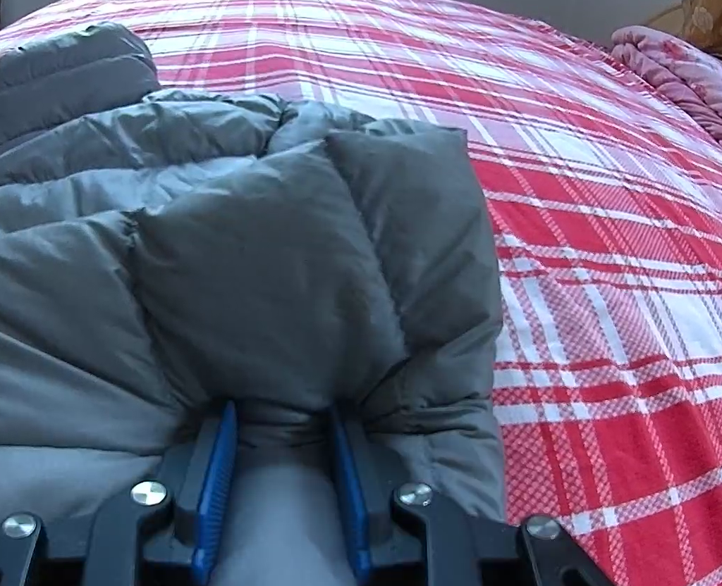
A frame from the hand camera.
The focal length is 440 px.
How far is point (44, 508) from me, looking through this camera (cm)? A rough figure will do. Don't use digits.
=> Seven centimetres
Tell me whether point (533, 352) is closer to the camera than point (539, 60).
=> Yep
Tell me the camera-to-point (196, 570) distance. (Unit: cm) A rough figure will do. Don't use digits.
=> Six centimetres
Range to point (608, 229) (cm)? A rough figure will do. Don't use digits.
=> Twenty-three centimetres
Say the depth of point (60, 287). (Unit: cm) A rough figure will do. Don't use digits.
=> Ten centimetres
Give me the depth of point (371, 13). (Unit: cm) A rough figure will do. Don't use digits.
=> Fifty-five centimetres
